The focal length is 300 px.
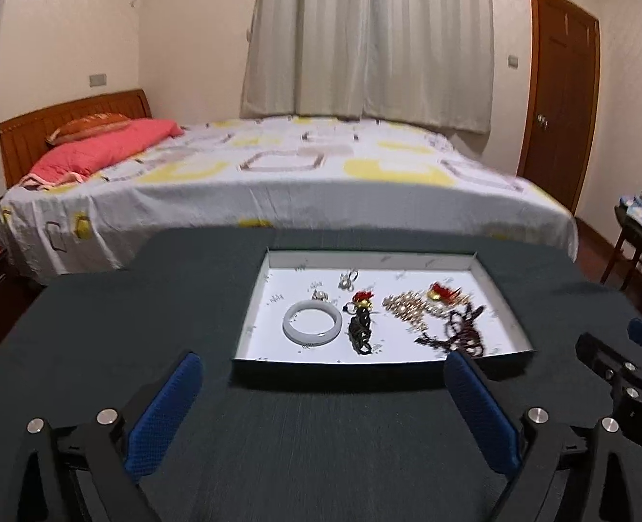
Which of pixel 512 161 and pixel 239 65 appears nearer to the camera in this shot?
pixel 239 65

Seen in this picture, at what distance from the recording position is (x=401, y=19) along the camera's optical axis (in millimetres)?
1365

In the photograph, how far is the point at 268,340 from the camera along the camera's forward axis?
32.4cm

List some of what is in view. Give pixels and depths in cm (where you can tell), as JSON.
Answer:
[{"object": "table", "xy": [315, 466], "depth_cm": 20.4}, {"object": "shallow white tray", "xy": [252, 325], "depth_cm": 33.6}, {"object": "white bangle", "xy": [311, 328]}, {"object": "dark red bead necklace", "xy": [462, 333]}, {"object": "red flower", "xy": [363, 297], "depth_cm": 37.9}, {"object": "door", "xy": [561, 103]}]

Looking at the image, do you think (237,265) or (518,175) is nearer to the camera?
(237,265)

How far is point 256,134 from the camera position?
124.7cm

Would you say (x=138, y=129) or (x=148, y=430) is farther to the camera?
(x=138, y=129)

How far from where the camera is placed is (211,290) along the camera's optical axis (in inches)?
16.01

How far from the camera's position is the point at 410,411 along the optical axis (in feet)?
0.81

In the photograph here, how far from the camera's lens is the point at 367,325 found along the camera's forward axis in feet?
1.10

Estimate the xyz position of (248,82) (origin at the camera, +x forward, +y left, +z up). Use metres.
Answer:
(1.685, 0.479, 1.182)

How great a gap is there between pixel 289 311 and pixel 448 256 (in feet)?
0.84

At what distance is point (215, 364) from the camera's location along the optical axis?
0.966 ft

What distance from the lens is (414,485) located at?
183mm

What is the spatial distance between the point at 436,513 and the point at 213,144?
1.25 m

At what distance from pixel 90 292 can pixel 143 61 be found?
2.20m

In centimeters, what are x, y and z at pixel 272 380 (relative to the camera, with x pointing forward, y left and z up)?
(27.6, 4.8, -11.8)

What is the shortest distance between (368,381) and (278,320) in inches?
5.31
